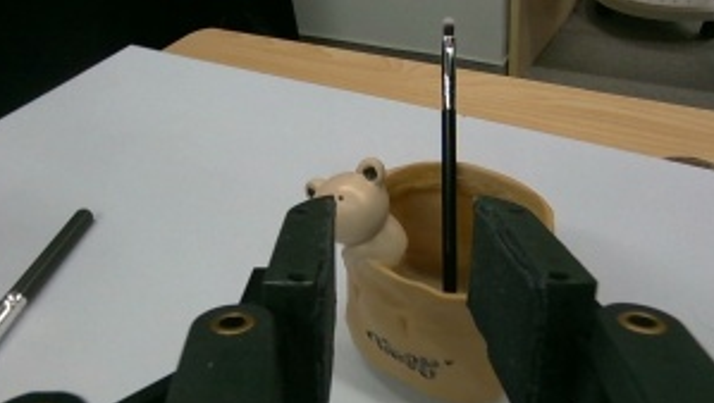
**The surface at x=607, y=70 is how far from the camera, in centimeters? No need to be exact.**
~153 cm

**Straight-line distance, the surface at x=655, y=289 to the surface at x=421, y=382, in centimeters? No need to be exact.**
~13 cm

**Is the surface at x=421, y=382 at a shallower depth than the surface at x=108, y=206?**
Yes

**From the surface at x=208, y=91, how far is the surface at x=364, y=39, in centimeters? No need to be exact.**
~131 cm

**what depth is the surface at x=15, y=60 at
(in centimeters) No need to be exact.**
~111 cm

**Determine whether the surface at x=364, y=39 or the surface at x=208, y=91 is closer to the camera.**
The surface at x=208, y=91

